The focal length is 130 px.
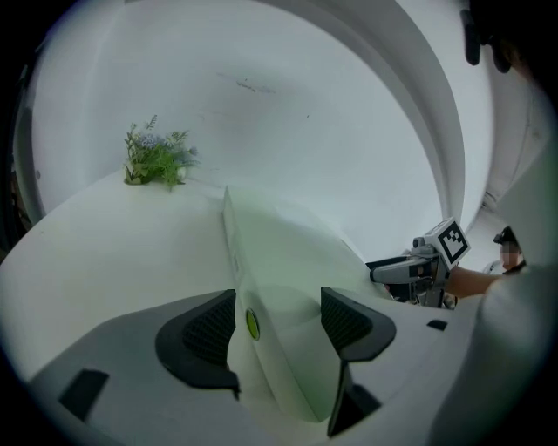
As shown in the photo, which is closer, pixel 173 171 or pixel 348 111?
pixel 173 171

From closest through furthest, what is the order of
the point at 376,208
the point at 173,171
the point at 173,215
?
1. the point at 173,215
2. the point at 173,171
3. the point at 376,208

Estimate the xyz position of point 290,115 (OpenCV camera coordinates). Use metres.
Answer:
(0.031, -0.289, 0.292)

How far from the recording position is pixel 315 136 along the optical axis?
0.334 metres

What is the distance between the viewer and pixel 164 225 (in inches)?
7.22

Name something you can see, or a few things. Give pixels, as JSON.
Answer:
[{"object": "folder", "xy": [288, 262]}]

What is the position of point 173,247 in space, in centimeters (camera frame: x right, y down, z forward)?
(-16.2, 3.7, 16.8)

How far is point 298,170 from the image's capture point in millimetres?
386

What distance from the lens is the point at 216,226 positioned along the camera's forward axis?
252mm

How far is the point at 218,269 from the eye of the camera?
188 mm

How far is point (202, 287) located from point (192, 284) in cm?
1.5

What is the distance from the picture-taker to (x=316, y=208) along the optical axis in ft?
1.570

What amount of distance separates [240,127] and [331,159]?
11.35 inches

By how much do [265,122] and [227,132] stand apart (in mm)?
103

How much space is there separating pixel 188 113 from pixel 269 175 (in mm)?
282

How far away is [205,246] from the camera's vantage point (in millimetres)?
205

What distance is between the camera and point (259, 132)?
12.04 inches
